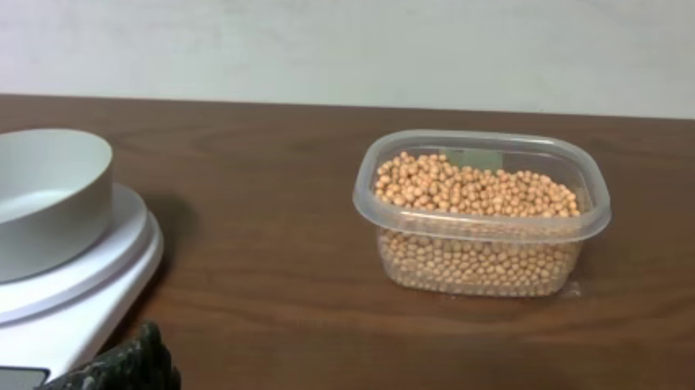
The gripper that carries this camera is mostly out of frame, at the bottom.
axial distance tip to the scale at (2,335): 15.5cm
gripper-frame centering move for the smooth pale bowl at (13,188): 27.8cm left / 7.2cm down
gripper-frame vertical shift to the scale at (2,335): 11.9cm down
